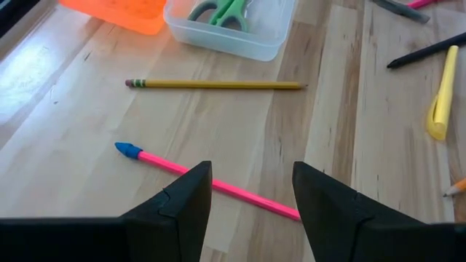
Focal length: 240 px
Which way would a fan aimed from the yellow pen at pixel [439, 111] at the pink pen at pixel [132, 151] push the air, right or left as seen by the camera? -> left
Suppose someone pokes the pink pen at pixel [132, 151] so it slides left in the picture; does it go toward the centre or away from the centre of the frame? -> away from the centre
If the photo is rotated 90 degrees clockwise, which ends up farther right: the pink pen at pixel [132, 151] or the yellow pen at pixel [439, 111]? -> the yellow pen
